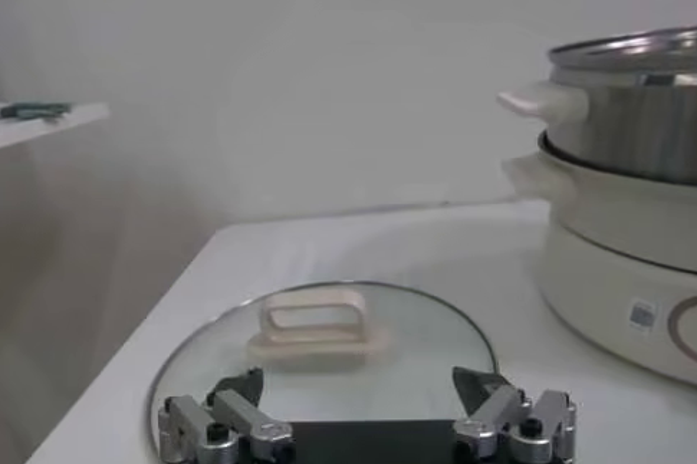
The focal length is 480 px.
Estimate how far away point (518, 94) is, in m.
0.362
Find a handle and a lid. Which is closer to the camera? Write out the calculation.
Handle: at (546, 101), depth ≈ 33.0 cm
Lid: at (382, 379), depth ≈ 38.0 cm
Depths: 33.0 < 38.0
Closer to the camera: handle
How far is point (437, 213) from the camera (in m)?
0.702
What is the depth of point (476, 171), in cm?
69.8
